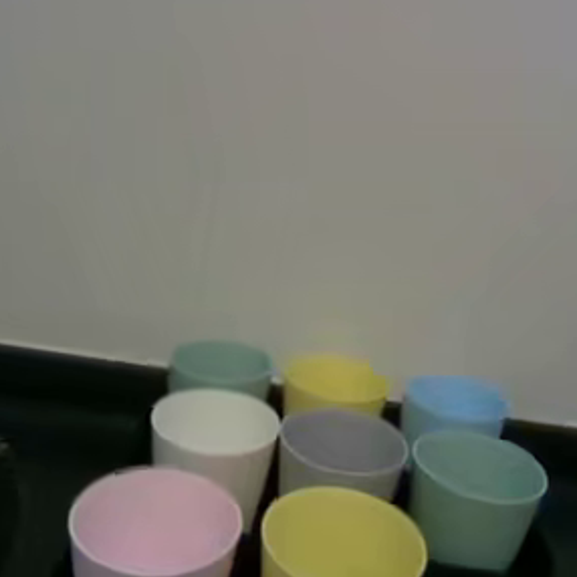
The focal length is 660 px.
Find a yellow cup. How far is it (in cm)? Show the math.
Location: (341, 539)
Edge pixels: (263, 567), (424, 567)
Size in pixels = 424 − 263 = 161 px
Real size ≈ 7.4 cm
Depth = focal length × real size / size in pixels = 660 × 7.4 / 161 = 30.3 cm
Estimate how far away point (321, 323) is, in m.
0.509
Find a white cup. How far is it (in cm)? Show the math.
Location: (216, 426)
Edge pixels: (153, 434), (267, 470)
Size in pixels = √((267 − 153)² + (470 − 434)²) = 120 px
Real size ≈ 7.3 cm
Depth = focal length × real size / size in pixels = 660 × 7.3 / 120 = 40.1 cm
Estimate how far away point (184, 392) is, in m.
0.461
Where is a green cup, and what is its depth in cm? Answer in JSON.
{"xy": [477, 477], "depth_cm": 41.8}
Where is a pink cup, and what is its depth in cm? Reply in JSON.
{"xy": [154, 521], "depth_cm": 32.7}
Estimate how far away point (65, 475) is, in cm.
46.3
